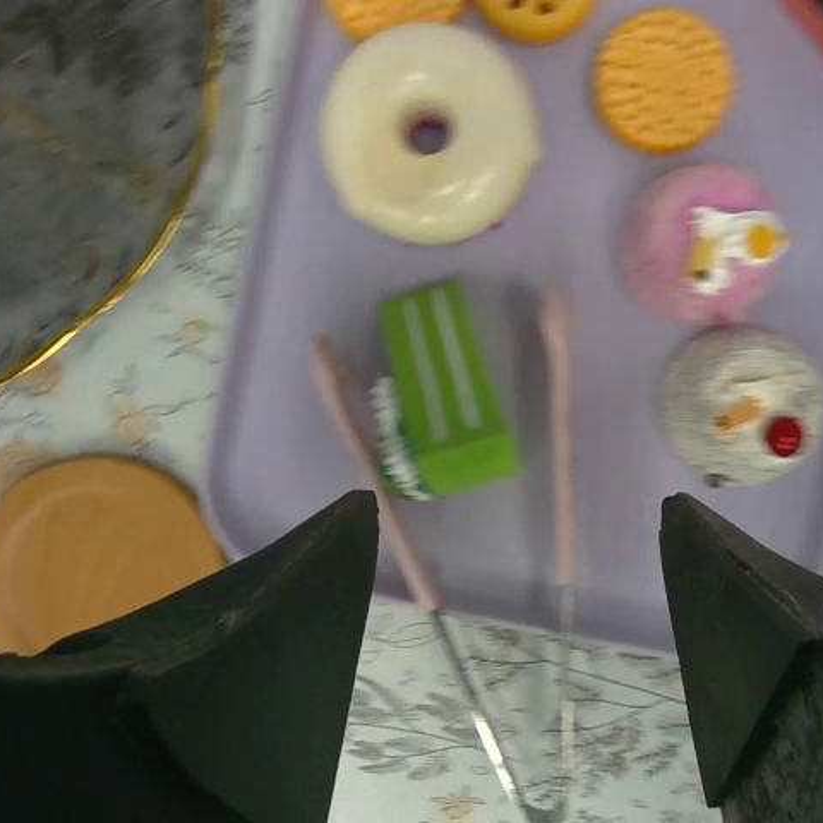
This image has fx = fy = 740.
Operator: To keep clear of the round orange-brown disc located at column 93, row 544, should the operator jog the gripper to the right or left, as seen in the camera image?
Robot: right
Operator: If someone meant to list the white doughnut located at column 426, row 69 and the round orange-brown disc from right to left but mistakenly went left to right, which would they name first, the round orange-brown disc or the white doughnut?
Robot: the round orange-brown disc
